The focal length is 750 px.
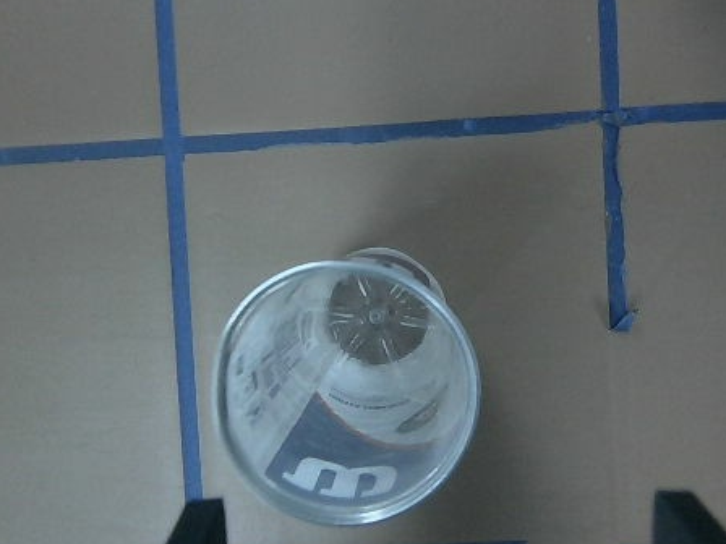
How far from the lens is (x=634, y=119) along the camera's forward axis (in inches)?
15.99

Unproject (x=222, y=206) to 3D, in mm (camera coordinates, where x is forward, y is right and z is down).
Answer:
(424, -79, -37)

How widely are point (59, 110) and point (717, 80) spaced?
367mm

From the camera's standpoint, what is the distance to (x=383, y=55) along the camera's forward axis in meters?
0.413

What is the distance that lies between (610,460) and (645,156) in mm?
170

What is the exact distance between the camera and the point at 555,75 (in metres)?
0.407

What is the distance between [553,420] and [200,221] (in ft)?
0.747

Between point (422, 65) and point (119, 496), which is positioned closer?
point (422, 65)

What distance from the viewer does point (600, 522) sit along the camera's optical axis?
0.421 meters

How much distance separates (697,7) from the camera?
1.312ft

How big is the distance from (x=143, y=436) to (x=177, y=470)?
28 millimetres

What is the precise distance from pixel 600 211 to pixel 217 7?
242 mm

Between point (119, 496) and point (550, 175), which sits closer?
point (550, 175)

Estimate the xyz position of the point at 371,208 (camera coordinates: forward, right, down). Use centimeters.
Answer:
(41.9, 0.5, -3.6)

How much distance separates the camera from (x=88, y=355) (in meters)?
0.434

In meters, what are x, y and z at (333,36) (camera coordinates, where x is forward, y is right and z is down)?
(0.414, -0.017, -0.132)

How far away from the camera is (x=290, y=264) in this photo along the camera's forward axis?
0.424m

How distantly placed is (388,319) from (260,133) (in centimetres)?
12.7

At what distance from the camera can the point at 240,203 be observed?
0.423 m

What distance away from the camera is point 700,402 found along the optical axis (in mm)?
413
